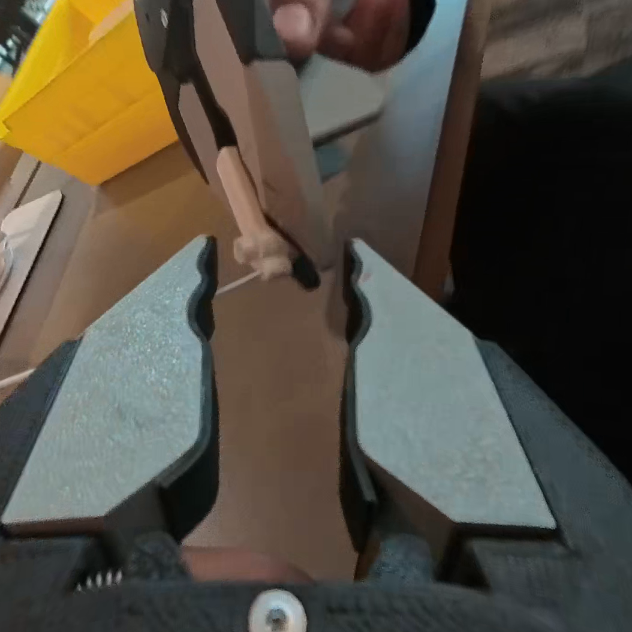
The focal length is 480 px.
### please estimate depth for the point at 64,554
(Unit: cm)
5.9 cm

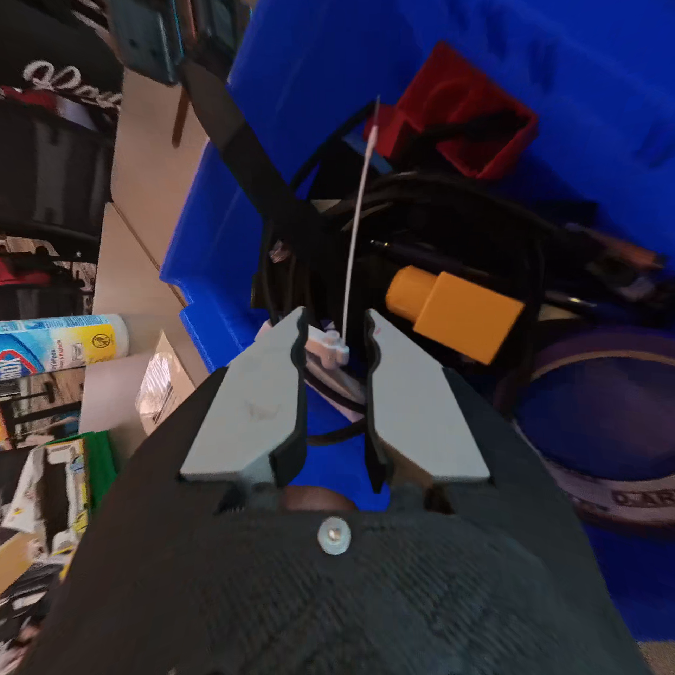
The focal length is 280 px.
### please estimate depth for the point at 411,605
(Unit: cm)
4.2 cm

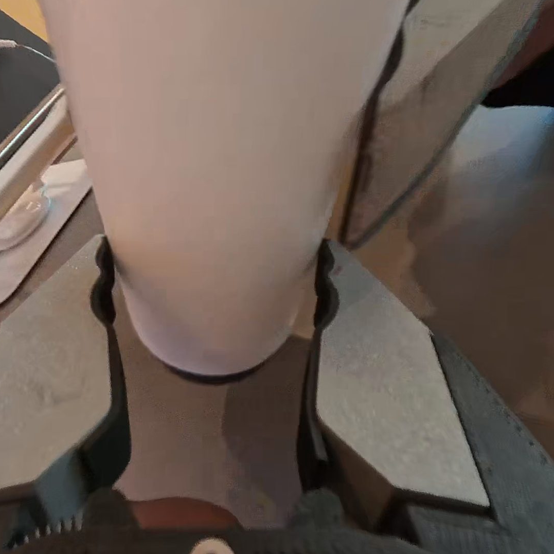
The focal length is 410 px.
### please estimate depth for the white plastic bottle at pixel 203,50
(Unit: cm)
6.1 cm

